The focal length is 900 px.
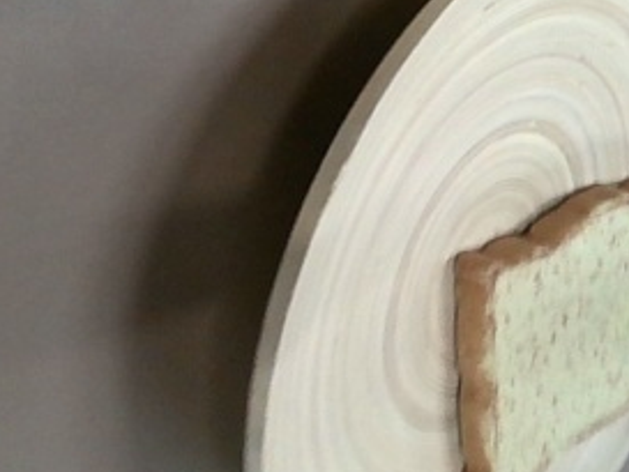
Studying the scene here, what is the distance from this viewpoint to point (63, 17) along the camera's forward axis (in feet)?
0.677

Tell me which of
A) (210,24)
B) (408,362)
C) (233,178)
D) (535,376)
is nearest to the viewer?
(210,24)

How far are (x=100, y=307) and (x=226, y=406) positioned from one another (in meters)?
0.068

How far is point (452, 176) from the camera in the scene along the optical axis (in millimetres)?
301

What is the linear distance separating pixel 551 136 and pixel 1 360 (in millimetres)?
216

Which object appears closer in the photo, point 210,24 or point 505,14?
point 210,24

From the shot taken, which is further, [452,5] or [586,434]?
[586,434]

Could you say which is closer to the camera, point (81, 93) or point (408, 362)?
point (81, 93)

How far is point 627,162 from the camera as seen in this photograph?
0.386 meters

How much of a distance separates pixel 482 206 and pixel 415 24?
0.344ft

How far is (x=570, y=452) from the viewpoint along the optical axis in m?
0.413

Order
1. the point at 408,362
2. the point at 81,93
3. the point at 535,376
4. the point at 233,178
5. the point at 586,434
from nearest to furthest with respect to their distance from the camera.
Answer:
the point at 81,93
the point at 233,178
the point at 408,362
the point at 535,376
the point at 586,434

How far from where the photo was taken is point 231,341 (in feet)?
0.930

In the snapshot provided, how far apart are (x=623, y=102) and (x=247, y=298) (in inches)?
7.18

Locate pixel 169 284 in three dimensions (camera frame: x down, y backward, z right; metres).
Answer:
(0.014, -0.258, -0.042)

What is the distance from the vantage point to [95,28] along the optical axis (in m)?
0.213

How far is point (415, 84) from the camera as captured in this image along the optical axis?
24.6cm

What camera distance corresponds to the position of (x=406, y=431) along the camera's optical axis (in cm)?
33.0

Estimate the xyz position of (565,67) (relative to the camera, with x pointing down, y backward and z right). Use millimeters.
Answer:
(-61, -326, 91)

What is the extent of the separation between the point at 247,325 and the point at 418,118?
8.6 centimetres

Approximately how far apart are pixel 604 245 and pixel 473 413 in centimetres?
8.7

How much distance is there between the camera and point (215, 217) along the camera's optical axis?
0.262 meters

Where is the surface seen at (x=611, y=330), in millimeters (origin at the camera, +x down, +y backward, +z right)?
(40, -384, 125)
